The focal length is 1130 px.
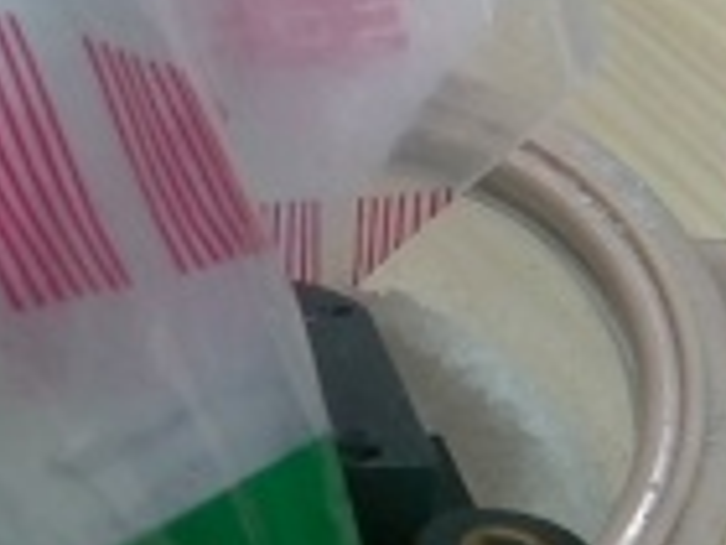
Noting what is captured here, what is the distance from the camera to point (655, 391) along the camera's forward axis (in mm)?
120

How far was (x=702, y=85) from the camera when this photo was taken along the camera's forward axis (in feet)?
0.871

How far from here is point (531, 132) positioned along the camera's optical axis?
11.9cm

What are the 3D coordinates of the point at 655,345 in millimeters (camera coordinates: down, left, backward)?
(8, -29, -123)

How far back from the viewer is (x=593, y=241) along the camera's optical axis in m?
0.121

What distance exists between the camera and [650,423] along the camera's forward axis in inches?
4.66

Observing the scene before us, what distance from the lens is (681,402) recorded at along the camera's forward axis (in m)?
0.119

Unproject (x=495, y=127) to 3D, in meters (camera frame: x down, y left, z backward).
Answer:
(-0.015, -0.013, -0.120)

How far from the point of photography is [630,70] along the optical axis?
0.876 feet

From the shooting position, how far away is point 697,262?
12.8 centimetres

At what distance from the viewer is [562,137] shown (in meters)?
0.118
